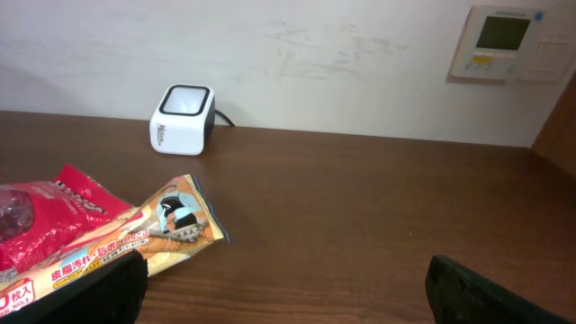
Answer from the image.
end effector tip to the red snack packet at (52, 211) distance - 11.5 inches.
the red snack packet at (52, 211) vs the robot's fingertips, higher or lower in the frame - Higher.
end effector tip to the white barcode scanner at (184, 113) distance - 17.5 inches.
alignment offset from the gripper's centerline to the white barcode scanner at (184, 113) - Left 6.8 inches, down 2.4 inches.
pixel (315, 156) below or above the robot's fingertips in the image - Above.
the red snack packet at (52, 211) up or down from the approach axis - Down.
